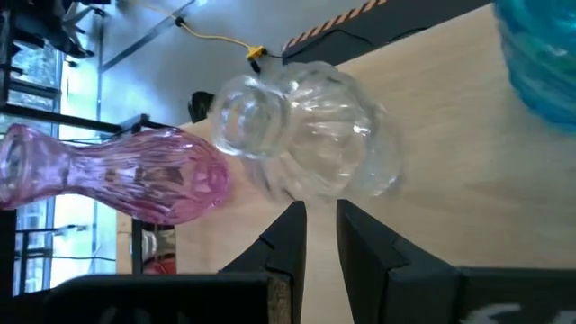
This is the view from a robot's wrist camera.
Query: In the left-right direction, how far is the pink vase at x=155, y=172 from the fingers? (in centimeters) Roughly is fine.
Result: Left by 9 centimetres
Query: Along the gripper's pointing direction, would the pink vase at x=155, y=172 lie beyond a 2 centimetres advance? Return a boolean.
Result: True
